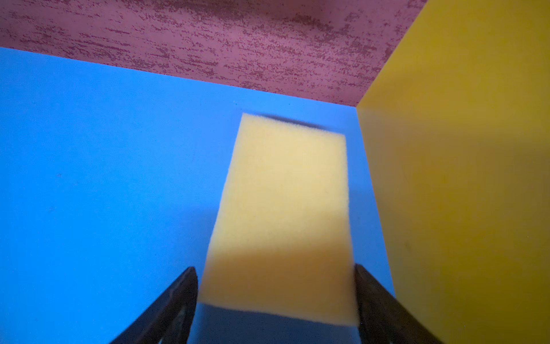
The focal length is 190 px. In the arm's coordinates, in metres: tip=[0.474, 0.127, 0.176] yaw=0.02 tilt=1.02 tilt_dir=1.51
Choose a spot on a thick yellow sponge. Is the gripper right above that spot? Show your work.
Thick yellow sponge: pixel (279, 267)
Spot straight below the gripper: (269, 278)
Offset right in the image ≈ 0.003 m
Offset up in the image ≈ 0.004 m
Image right, in the arm's axes = (cos(yaw), sin(yaw)) = (cos(0.02), sin(0.02)) = (1.000, 0.020)
Image up, in the arm's axes = (-sin(yaw), cos(yaw)) = (-0.020, 1.000)
Move = offset right × image right + offset up × image up = 0.003 × (1.000, 0.020) + 0.004 × (-0.020, 1.000) = (0.003, 0.004) m
Goal = tip + move = (0.474, 0.127) + (0.003, 0.004) = (0.477, 0.131) m
Distance to move = √(0.003² + 0.004²) = 0.005 m
Lined up (within 0.02 m)? 0.005 < 0.02, so yes
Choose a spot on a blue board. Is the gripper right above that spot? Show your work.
Blue board: pixel (117, 141)
Spot straight below the gripper: (269, 278)
Offset right in the image ≈ -0.104 m
Offset up in the image ≈ 0.080 m
Image right, in the arm's axes = (cos(yaw), sin(yaw)) = (cos(0.02), sin(0.02)) = (1.000, 0.020)
Image up, in the arm's axes = (-sin(yaw), cos(yaw)) = (-0.020, 1.000)
Move = offset right × image right + offset up × image up = -0.104 × (1.000, 0.020) + 0.080 × (-0.020, 1.000) = (-0.106, 0.078) m
Goal = tip + move = (0.474, 0.127) + (-0.106, 0.078) = (0.368, 0.205) m
Distance to move = √((-0.106)² + 0.078²) = 0.132 m
Lined up (within 0.02 m)? 0.132 ≥ 0.02, so no
